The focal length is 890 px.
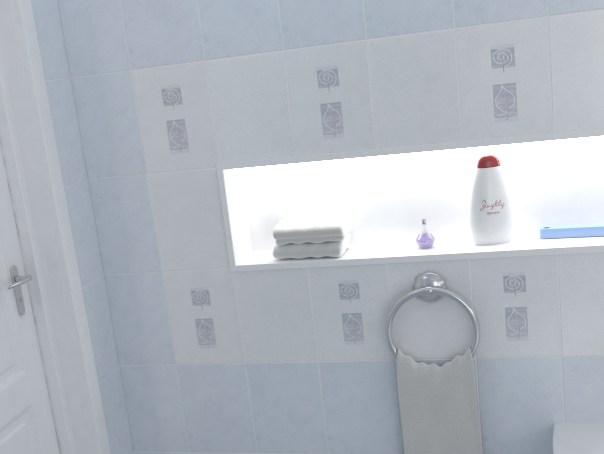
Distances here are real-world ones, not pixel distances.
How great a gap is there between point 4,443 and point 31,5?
4.29ft

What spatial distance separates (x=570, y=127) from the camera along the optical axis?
102 inches

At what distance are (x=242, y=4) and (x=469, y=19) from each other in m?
0.67

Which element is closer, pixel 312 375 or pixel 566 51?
pixel 566 51

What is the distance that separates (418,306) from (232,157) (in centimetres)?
75

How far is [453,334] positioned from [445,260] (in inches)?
9.4

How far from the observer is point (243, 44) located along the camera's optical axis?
8.99 feet

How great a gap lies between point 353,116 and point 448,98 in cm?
28

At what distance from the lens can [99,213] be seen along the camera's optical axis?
2969 mm

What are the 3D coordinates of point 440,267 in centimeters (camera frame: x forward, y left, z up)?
(275, -43, -13)

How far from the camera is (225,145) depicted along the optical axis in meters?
2.82

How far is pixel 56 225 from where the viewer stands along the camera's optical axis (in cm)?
271

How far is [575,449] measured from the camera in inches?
102

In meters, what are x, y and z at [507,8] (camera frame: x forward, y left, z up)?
(2.55, -0.57, 0.61)

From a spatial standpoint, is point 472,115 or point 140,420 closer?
point 472,115

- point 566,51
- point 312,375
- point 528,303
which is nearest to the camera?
point 566,51

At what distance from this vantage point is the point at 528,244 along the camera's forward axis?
2735mm

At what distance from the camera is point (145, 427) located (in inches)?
122

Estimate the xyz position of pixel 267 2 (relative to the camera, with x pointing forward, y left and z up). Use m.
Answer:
(2.70, 0.11, 0.67)

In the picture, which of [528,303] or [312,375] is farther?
[312,375]

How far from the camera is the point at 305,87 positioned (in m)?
2.73

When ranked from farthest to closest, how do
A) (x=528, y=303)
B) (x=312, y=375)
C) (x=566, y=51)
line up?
(x=312, y=375)
(x=528, y=303)
(x=566, y=51)

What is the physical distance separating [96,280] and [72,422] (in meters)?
0.48
